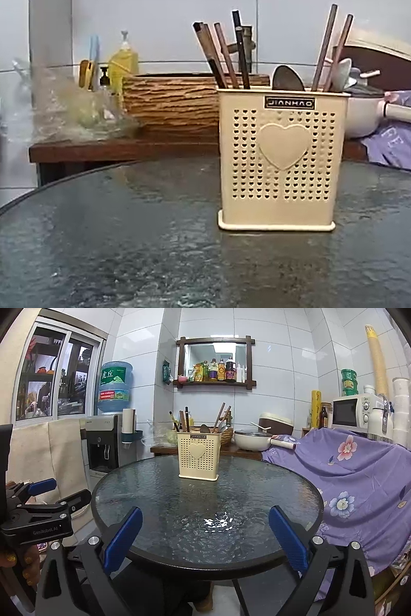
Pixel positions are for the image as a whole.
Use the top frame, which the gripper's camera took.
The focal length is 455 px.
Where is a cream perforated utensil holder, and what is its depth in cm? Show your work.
Location: (278, 159)
Edges: (220, 158), (340, 159)
Apparent size = sqrt((340 - 220)^2 + (159 - 158)^2) = 120 px
Physical size: about 13.3 cm
Depth = focal length * physical size / apparent size = 455 * 13.3 / 120 = 50.4 cm
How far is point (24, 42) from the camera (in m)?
0.99
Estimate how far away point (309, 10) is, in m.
1.34
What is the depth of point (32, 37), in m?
1.00
